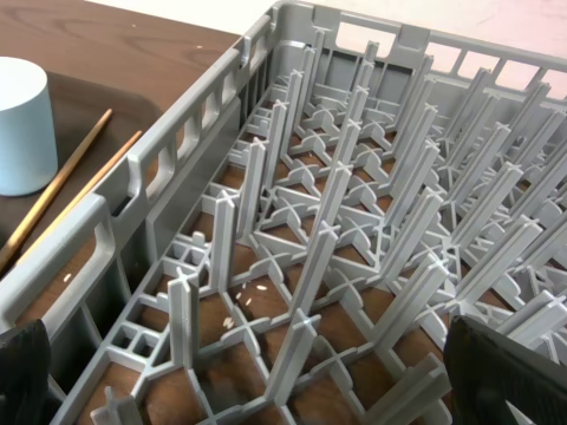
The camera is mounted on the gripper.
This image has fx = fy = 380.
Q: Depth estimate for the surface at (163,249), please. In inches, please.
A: 9.8
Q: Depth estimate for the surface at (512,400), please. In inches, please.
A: 2.8
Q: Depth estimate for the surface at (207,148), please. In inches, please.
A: 11.1
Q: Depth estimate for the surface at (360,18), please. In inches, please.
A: 16.1
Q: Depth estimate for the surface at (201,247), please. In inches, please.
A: 10.3
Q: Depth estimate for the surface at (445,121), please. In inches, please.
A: 17.2
